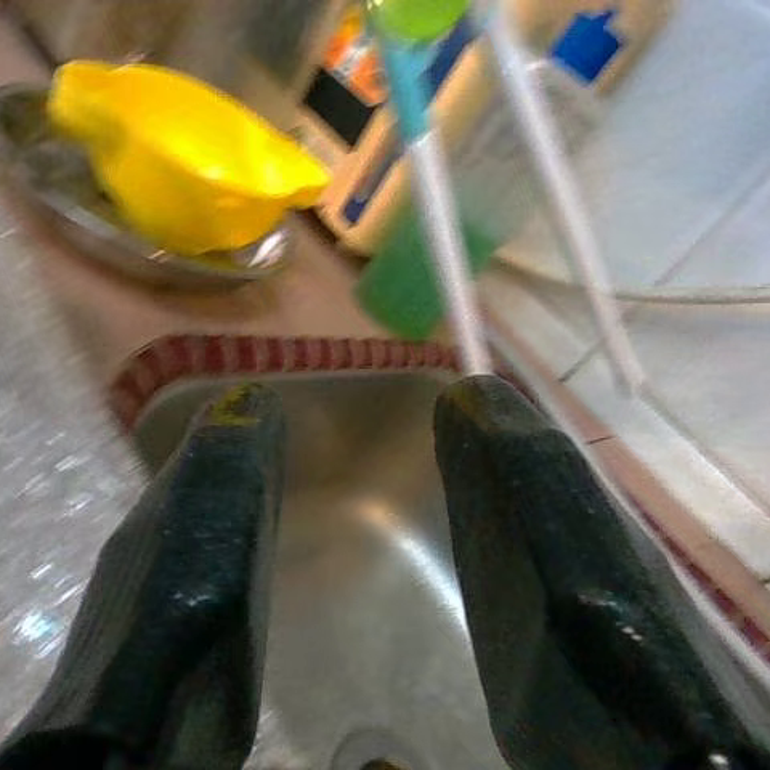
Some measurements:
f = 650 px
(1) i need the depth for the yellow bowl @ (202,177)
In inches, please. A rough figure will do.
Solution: Estimated at 12 in.
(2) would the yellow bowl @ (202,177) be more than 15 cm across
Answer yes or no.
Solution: no
